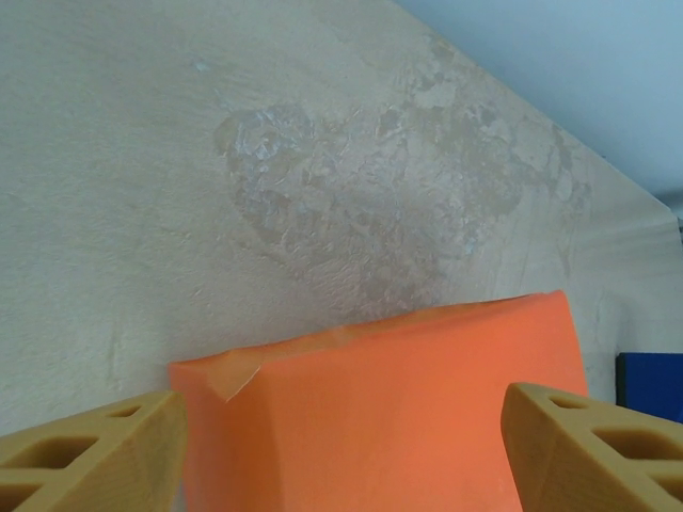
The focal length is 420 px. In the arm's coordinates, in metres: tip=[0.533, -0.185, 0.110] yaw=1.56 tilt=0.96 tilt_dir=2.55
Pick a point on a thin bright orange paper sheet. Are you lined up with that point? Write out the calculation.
Thin bright orange paper sheet: at (370, 416)
Where the gripper would land if it went straight down: (305, 402)
Gap right in the image ≈ 0.021 m
Gap up in the image ≈ -0.004 m
Image right, in the arm's axes = (cos(yaw), sin(yaw)) = (cos(1.56), sin(1.56)) = (0.011, 1.000)
Image up, in the arm's axes = (-sin(yaw), cos(yaw)) = (-1.000, 0.011)
Move = gap right * image right + gap up * image up = 0.021 * (0.011, 1.000) + (-0.004) * (-1.000, 0.011) = (0.004, 0.021) m
New position = tip + move = (0.533, -0.185) + (0.004, 0.021) = (0.537, -0.164) m
Distance to move = sqrt(0.004^2 + 0.021^2) = 0.021 m
Lined up (within 0.02 m)? 0.021 >= 0.02, so no
